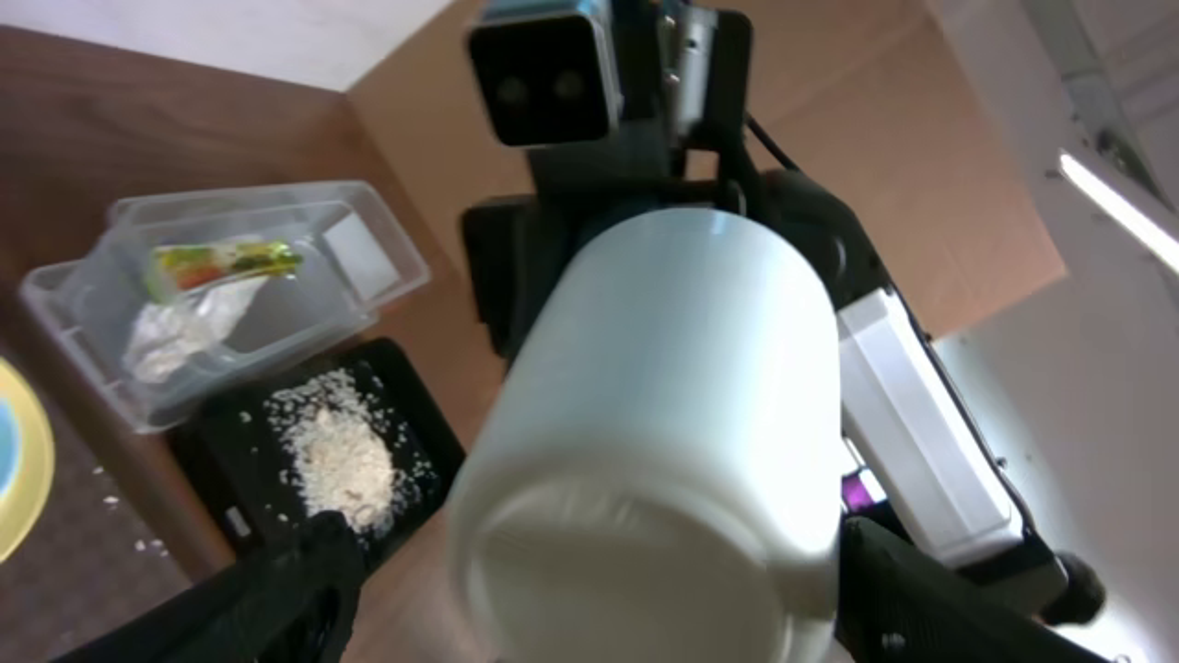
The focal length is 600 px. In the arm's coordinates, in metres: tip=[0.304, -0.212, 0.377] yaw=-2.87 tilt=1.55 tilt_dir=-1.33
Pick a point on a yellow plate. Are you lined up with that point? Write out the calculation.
Yellow plate: at (23, 503)
Spot straight below the gripper: (588, 543)
Offset right in the picture ≈ -0.047 m
Offset up in the picture ≈ 0.177 m
Picture right, in the arm's axes = (cos(yaw), sin(yaw)) = (cos(-2.87), sin(-2.87)) = (-0.963, -0.268)
Picture up, in the arm's axes = (-sin(yaw), cos(yaw)) = (0.268, -0.963)
Move = offset right · picture right + offset up · picture up = -0.047 · (-0.963, -0.268) + 0.177 · (0.268, -0.963) = (0.093, -0.158) m
Target = tip + move = (0.304, -0.212) + (0.093, -0.158) = (0.397, -0.370) m
Distance to move = √(0.093² + (-0.158)²) = 0.183 m
Lined up (within 0.02 m)? 0.183 ≥ 0.02, so no
